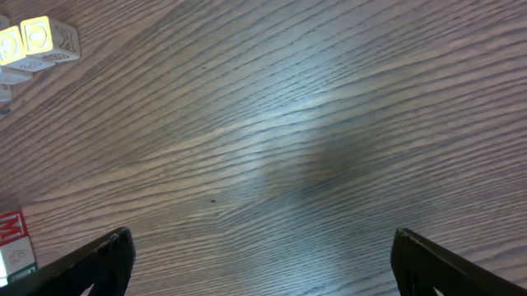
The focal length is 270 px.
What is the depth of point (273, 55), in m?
0.230
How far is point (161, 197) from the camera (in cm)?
25.8
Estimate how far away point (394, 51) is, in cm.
21.3
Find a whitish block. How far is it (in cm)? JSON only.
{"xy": [50, 37], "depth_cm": 23.3}
